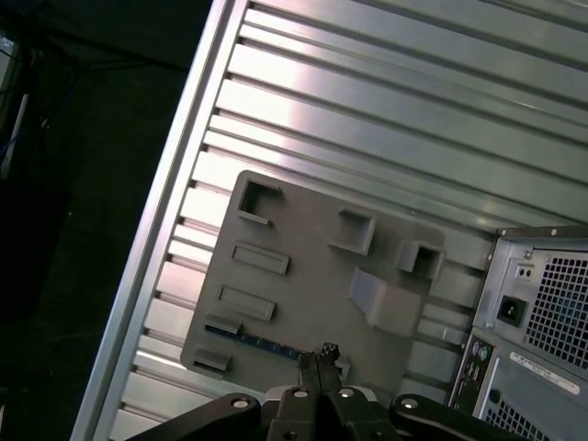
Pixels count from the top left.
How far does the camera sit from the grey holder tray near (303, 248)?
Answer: 365 mm
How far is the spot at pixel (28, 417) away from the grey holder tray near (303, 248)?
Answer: 1332 mm
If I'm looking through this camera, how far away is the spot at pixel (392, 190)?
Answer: 373 mm
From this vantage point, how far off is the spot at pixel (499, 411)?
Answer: 282 mm
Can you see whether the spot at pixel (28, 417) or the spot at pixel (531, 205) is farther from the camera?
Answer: the spot at pixel (28, 417)
